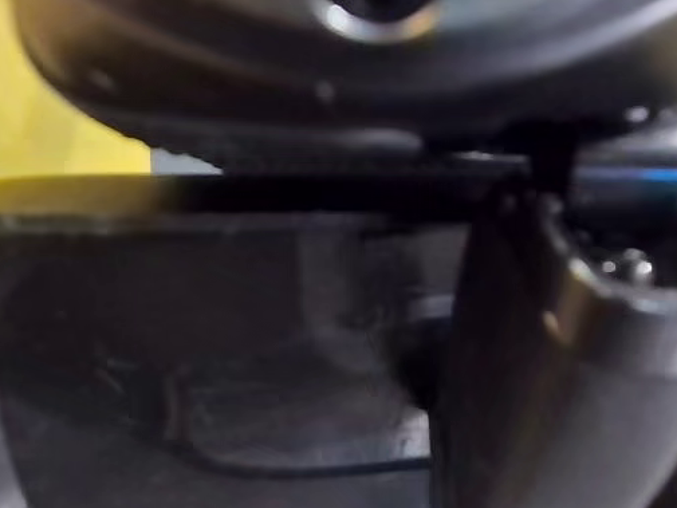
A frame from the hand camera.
Check whether the distance from the camera to the spot at (282, 451) exceeds 17cm.

no

Can you tell how far the spot at (487, 504) is from the camera in cm?

6.4cm from the camera.

distance the spot at (309, 299) and the spot at (245, 430)
Measure in cm.

Best guess: 4.2cm.

Does the spot at (245, 430) or the spot at (93, 204) sit farther from the camera?

The farther one is the spot at (245, 430).

how about the spot at (197, 477), is it farther than 5cm from the camera

yes

